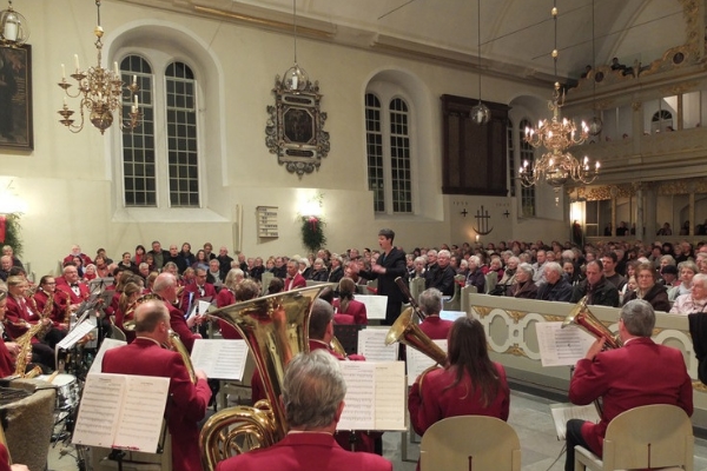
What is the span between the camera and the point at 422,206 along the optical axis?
18.2 meters

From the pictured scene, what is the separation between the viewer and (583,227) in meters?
20.8

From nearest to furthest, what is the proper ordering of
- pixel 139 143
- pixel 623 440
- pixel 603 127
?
1. pixel 623 440
2. pixel 139 143
3. pixel 603 127

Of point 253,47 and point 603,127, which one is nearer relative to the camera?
point 253,47

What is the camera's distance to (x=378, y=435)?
3.13 metres

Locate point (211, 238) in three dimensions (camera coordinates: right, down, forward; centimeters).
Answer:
(-333, 7, 1373)

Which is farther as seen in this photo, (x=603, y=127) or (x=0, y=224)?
(x=603, y=127)

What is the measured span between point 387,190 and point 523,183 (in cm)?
572

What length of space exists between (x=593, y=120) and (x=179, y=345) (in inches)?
656

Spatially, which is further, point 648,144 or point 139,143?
point 648,144

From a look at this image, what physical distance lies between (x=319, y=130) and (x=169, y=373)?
42.3 feet

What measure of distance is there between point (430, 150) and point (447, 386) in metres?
15.5

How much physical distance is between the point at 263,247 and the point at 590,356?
1172 cm

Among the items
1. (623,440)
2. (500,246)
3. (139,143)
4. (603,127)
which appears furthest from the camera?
(603,127)

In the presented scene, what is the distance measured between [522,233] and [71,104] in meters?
14.2

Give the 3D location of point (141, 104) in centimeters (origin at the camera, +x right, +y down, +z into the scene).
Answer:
(-494, -307, 1366)

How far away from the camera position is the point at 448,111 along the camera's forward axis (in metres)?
17.8

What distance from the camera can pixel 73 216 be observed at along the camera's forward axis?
12031 millimetres

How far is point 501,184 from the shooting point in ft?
63.3

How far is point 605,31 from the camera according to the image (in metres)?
20.0

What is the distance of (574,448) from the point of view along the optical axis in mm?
3234

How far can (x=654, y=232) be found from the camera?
60.7 ft

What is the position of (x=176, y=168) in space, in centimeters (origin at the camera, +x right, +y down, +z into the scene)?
(-434, -163, 1432)
